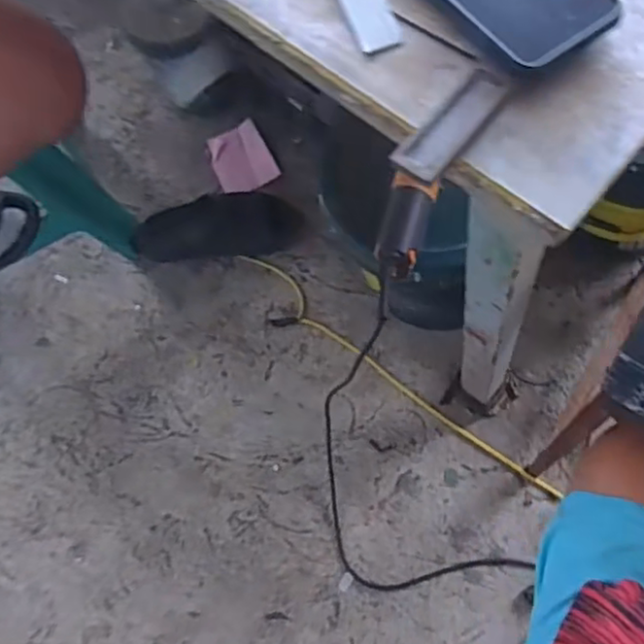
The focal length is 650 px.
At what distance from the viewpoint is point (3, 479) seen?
1.177m

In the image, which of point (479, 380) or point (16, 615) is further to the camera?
point (16, 615)

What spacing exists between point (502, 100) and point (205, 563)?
907mm

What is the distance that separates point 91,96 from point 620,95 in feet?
4.239

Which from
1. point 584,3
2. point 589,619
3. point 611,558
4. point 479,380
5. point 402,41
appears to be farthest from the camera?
point 479,380

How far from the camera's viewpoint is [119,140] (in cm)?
137.0

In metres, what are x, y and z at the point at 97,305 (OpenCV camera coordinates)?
(-0.377, -0.036, 1.253)

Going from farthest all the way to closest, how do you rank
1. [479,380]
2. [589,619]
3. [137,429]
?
[137,429] > [479,380] > [589,619]

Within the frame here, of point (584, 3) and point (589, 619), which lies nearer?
point (584, 3)

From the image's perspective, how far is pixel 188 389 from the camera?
117.2cm

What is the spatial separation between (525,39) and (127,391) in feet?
3.202

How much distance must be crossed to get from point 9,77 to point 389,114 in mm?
496

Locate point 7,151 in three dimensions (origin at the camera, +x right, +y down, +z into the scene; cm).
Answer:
(-32.2, -18.6, 76.4)

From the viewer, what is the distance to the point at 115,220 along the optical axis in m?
1.176

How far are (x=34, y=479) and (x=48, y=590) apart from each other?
6.74 inches

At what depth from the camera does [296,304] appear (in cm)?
117.4

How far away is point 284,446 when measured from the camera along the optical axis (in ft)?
3.641

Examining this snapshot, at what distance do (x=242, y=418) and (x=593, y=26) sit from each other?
89.3 cm

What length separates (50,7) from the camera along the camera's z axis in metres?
1.509

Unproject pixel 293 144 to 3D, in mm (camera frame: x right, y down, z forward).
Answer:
(-42, -349, 1279)

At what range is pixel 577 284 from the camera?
3.555 feet

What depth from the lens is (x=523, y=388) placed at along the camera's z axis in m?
1.051

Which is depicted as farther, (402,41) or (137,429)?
(137,429)
